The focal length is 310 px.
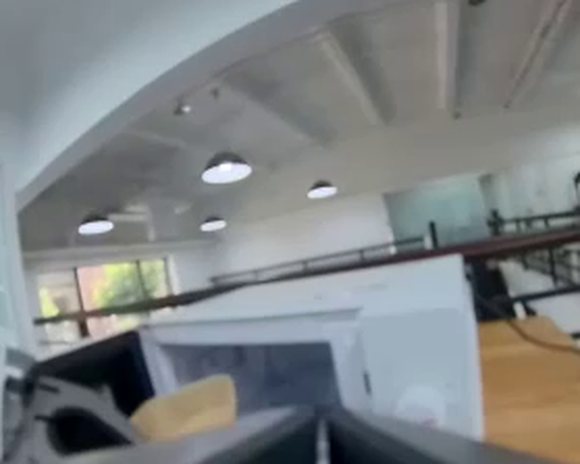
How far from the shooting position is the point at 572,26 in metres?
2.711

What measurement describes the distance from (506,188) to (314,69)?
3694mm

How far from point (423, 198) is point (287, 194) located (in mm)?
2630

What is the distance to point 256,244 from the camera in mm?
6543

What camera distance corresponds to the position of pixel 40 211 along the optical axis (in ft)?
16.935

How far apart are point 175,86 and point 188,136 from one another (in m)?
3.705

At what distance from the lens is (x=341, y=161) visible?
5911mm

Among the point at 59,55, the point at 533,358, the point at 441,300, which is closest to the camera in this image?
the point at 441,300

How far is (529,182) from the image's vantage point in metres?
4.437

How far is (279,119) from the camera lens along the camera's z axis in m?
5.156

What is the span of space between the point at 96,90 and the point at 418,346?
245.4cm

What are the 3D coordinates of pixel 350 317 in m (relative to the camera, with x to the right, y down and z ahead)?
(0.054, 0.077, 0.271)

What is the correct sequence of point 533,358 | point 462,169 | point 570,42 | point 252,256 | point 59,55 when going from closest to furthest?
point 533,358 < point 59,55 < point 570,42 < point 462,169 < point 252,256

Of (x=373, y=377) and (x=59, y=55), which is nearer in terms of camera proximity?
(x=373, y=377)

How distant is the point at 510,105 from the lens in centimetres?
465.8

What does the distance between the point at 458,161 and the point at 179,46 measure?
4980 mm

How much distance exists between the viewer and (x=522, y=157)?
4519 mm

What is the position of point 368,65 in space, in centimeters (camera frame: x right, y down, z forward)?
(111.7, -247.1, 426.7)

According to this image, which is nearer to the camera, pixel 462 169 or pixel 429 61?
pixel 429 61

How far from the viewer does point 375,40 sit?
12.230ft

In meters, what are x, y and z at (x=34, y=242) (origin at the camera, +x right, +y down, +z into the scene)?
(-4.666, 0.114, 4.946)

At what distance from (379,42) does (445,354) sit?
455.9 centimetres

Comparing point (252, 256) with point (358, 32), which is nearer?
point (358, 32)
